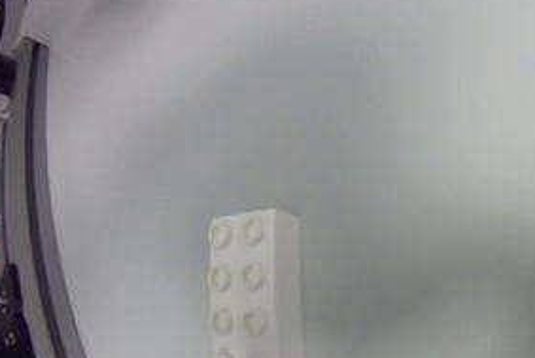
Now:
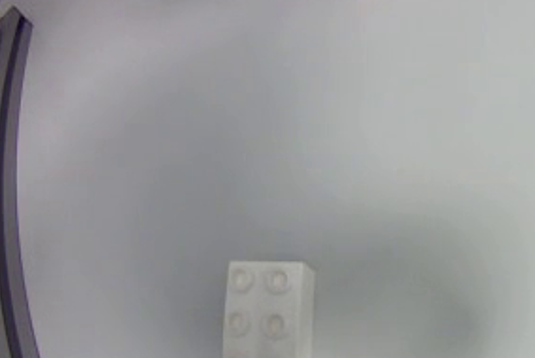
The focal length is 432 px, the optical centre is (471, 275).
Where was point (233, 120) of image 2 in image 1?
[220, 83]
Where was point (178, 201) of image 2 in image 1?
[178, 171]
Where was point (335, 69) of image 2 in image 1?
[311, 11]
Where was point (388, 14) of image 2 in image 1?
out of view
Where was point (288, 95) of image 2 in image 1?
[268, 48]
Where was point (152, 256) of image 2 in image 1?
[160, 228]
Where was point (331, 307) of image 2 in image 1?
[317, 252]
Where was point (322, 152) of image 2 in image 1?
[301, 95]
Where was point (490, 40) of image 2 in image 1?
out of view
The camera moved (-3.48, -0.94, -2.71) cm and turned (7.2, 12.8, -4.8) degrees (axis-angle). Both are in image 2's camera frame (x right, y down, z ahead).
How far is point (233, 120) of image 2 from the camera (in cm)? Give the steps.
Same point in image 1: (220, 83)
Lens distortion: too large to triangulate
Depth ≈ 17.7 cm
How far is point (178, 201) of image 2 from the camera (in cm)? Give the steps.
Same point in image 1: (178, 171)
Lens distortion: too large to triangulate
Depth ≈ 16.7 cm
